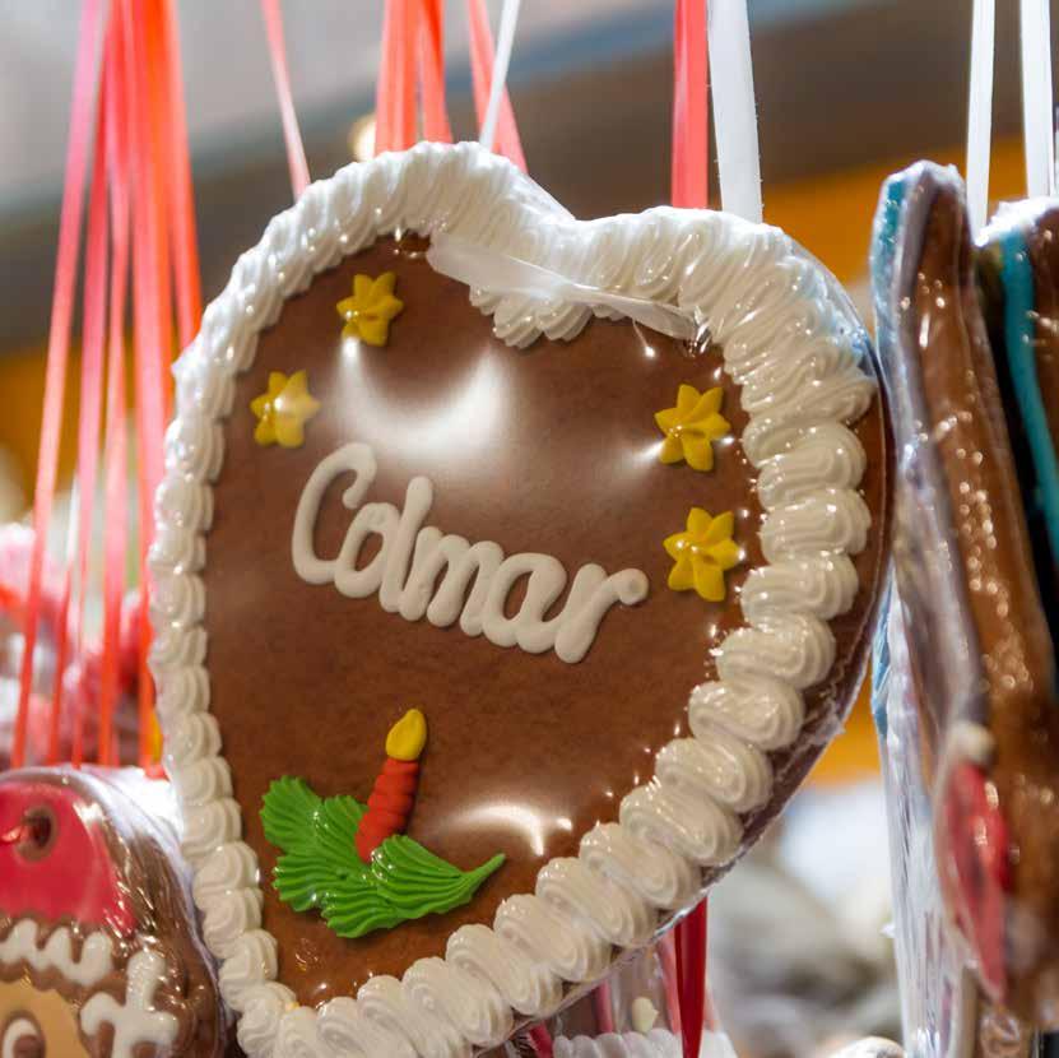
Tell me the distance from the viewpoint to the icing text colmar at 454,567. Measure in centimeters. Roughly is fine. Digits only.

47

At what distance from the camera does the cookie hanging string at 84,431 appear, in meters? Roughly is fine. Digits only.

0.57

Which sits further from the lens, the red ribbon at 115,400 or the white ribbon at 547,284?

red ribbon

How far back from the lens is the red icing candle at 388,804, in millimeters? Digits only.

467

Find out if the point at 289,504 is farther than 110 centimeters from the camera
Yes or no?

no

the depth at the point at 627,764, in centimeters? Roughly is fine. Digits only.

44

